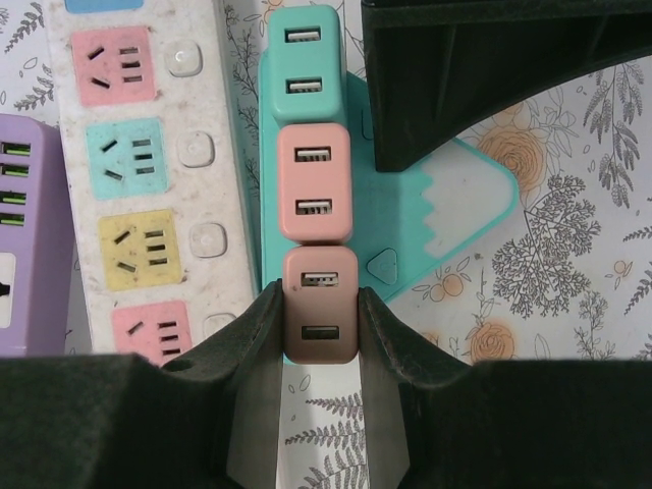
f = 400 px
To push the white power strip at pixel (159, 194) toward the teal power strip at pixel (418, 216), should I put my hand on the right or left side of the white power strip at pixel (159, 194), as seen from the camera?
left
Is the white power strip at pixel (159, 194) the wrong answer to 'which is more to the left in this image, the white power strip at pixel (159, 194) or the teal power strip at pixel (418, 216)?'
no
